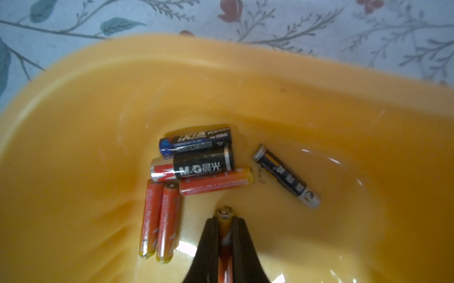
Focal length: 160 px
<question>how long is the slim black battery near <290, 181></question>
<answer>4.5 cm</answer>
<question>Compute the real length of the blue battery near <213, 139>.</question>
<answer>4.2 cm</answer>
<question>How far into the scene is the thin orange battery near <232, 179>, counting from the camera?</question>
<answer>9.0 cm</answer>
